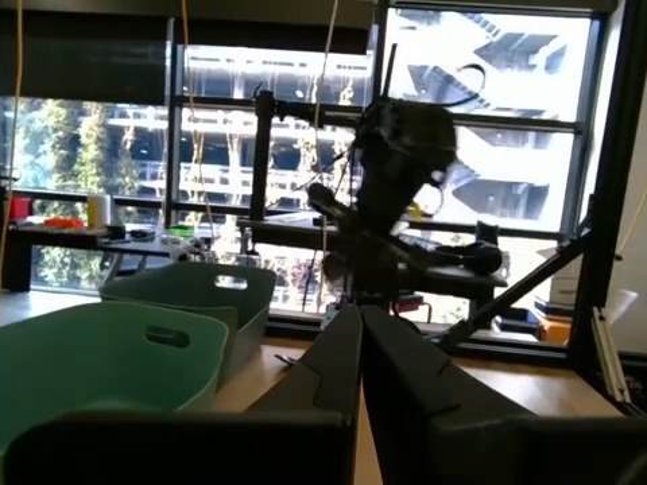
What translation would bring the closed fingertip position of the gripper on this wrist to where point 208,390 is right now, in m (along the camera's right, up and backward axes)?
(-0.115, -0.117, -0.291)

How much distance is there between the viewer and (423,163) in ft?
1.620

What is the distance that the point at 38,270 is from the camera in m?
2.856

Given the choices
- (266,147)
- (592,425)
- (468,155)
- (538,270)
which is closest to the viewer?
(592,425)

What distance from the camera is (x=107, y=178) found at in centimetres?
305.7

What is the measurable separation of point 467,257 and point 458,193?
1904 millimetres

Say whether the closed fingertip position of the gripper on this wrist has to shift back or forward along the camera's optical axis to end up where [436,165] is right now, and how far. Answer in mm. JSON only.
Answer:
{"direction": "forward", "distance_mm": 385}

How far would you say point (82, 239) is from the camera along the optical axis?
79.22 inches

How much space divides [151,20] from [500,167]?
2.544m

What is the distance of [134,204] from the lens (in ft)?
10.075

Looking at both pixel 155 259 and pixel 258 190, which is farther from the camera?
pixel 155 259

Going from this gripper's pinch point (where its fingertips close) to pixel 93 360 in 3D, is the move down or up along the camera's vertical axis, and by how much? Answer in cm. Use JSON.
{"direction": "down", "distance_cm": 11.2}

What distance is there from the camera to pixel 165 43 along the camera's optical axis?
9.541ft

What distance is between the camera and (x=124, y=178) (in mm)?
3059

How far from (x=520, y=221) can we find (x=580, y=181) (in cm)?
45.7

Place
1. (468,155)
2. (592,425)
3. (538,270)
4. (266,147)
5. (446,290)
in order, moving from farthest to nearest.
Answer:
(468,155) → (266,147) → (446,290) → (538,270) → (592,425)

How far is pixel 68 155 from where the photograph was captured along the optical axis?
3.035 metres

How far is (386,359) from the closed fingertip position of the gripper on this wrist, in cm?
3.1

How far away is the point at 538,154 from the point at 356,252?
2.859m

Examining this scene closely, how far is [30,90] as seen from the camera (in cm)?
294.9

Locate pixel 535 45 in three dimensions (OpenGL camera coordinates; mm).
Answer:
(1379, 1283, -2846)

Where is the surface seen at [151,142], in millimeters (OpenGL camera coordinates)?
(-1199, 700, -3022)

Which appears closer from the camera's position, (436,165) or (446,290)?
(436,165)

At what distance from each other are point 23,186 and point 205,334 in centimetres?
331.7

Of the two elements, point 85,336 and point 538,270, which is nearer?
point 85,336

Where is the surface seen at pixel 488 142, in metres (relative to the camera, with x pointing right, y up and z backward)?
(1.109, 0.675, -2.948)

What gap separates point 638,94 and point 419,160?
0.447 metres
